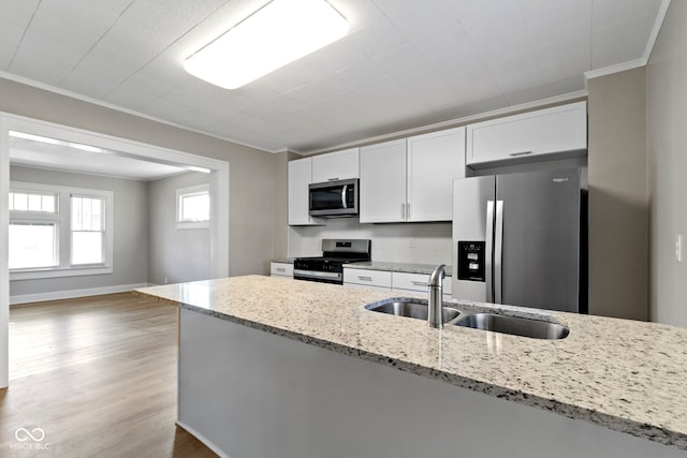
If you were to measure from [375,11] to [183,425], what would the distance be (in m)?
2.59

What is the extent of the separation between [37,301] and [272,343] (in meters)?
6.48

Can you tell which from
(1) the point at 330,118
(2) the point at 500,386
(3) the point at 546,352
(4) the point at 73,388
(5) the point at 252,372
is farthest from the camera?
(1) the point at 330,118

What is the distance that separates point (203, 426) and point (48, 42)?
2492 millimetres

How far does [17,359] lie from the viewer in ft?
10.2

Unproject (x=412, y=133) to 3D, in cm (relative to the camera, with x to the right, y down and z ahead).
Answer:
(75, -104, 364)

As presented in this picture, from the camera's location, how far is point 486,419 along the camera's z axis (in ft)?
2.89

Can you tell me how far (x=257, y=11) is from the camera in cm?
174

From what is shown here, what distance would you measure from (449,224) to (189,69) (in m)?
2.66

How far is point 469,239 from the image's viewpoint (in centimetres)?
264

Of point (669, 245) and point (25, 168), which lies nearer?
point (669, 245)

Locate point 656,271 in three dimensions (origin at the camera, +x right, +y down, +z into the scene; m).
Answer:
(1.88, 0.26, 2.02)

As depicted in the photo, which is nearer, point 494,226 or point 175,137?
point 494,226

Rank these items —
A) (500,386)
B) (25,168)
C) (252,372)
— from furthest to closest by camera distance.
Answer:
(25,168) → (252,372) → (500,386)

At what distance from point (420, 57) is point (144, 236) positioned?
23.2 feet

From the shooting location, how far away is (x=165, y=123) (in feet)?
11.3

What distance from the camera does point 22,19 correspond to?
1.88 m

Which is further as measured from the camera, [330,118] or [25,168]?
[25,168]

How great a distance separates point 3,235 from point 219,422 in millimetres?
2260

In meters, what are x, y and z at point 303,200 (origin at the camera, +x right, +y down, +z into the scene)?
(-0.51, -0.37, 4.26)

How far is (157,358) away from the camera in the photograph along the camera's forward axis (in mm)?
3160

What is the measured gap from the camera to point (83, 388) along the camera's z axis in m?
2.53

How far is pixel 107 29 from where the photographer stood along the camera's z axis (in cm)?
194
